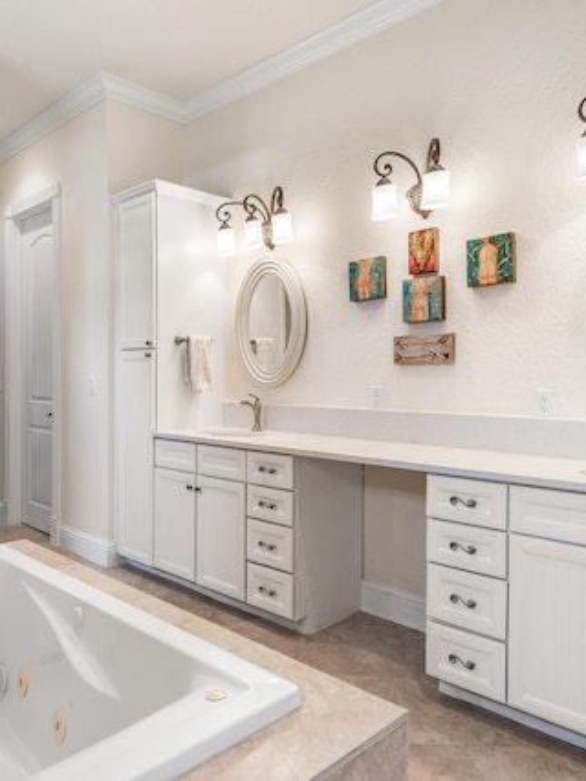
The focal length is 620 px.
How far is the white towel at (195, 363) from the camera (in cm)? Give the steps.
Edges: (195, 335), (202, 392)
Actual size ~ 32.3 cm
Size in the image = sqrt((202 - 195)**2 + (392 - 335)**2) = 57 px
Distance from the camera = focal length * actual size / size in the image = 620 * 32.3 / 57 = 351.3 cm
